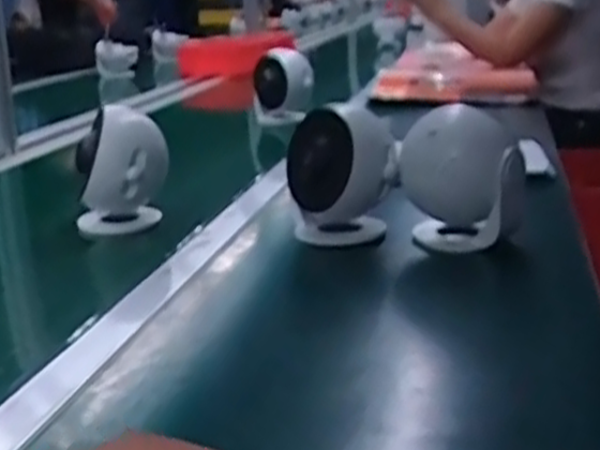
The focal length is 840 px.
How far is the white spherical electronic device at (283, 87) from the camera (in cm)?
150.9
